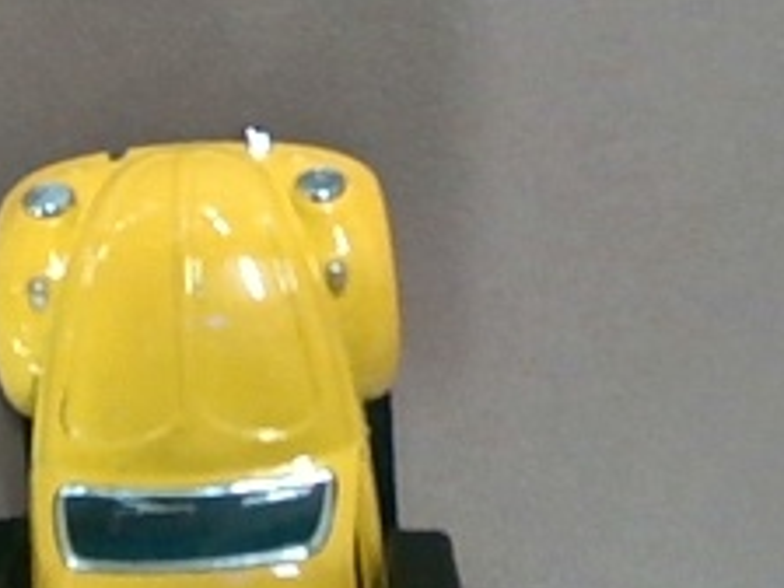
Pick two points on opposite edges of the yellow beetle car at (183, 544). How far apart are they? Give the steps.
Physical size ≈ 3.7 cm
Edges: (34, 554), (384, 532)
Size in the image = √((384 - 34)² + (554 - 532)²) = 351 px
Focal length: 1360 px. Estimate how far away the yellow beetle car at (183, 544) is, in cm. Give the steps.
Depth = focal length × physical size / size in the image = 1360 × 3.7 / 351 = 14.3 cm
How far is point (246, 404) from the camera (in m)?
0.14
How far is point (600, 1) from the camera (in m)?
0.17
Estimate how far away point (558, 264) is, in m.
0.17
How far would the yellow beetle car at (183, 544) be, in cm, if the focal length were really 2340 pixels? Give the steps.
Depth = focal length × physical size / size in the image = 2340 × 3.7 / 351 = 24.7 cm
